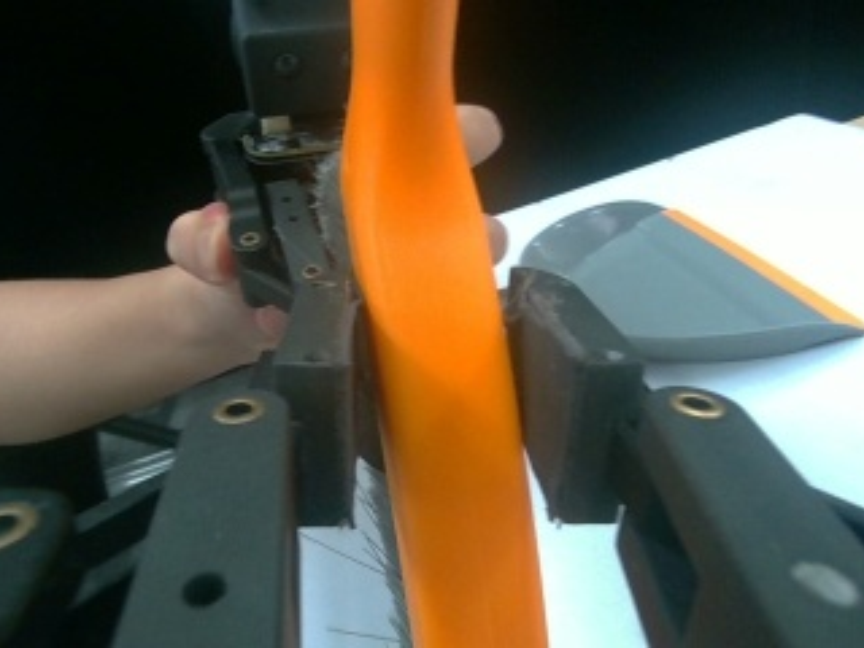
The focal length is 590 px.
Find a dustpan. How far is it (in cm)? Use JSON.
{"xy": [684, 282], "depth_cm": 37.2}
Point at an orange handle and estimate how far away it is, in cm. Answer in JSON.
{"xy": [441, 336], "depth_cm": 8.8}
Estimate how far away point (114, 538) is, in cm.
6.5
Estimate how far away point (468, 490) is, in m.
0.089
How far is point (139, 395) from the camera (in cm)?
32.3
